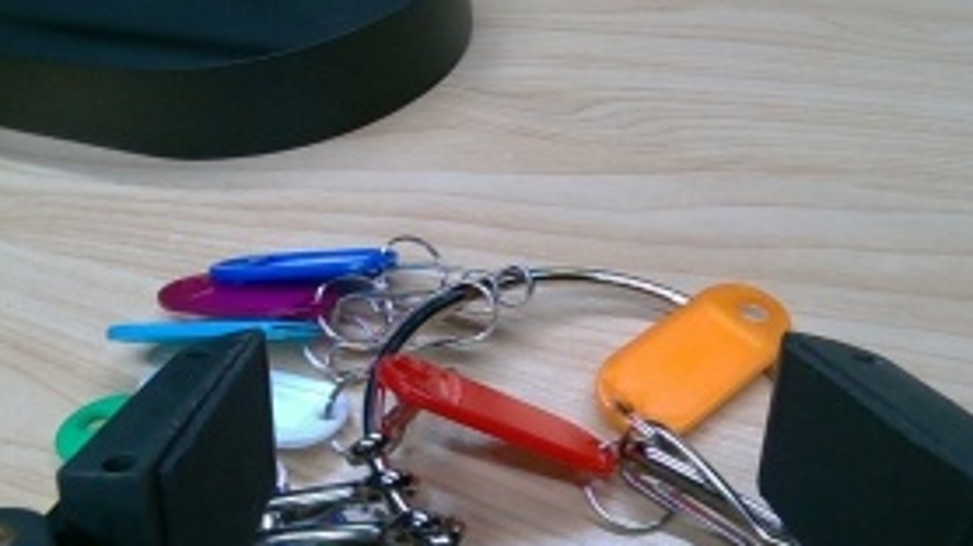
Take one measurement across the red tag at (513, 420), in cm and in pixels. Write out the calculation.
Physical span ≈ 4.7 cm
Endpoints: (379, 372), (616, 457)
Apparent span = sqrt((616 - 379)^2 + (457 - 372)^2) = 252 px
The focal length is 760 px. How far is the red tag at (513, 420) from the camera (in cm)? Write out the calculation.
Distance = focal length * physical span / apparent span = 760 * 4.7 / 252 = 14.2 cm
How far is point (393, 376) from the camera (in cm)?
13.3
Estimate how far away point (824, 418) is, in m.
0.085
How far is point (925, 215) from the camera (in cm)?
18.9
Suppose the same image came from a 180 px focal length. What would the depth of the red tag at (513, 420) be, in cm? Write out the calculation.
Distance = focal length * physical span / apparent span = 180 * 4.7 / 252 = 3.4 cm
